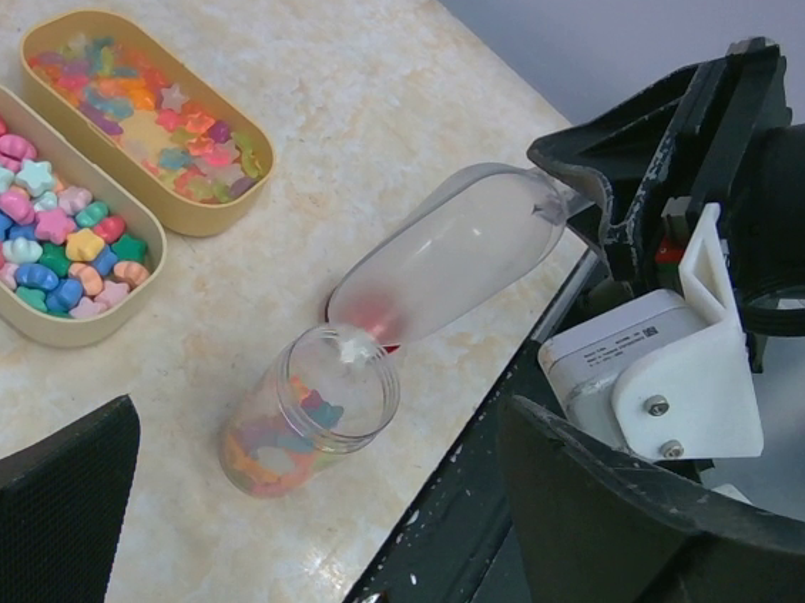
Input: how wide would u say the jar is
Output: about 2.3 in
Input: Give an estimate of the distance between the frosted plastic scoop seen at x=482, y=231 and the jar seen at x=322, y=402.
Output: about 4.4 in
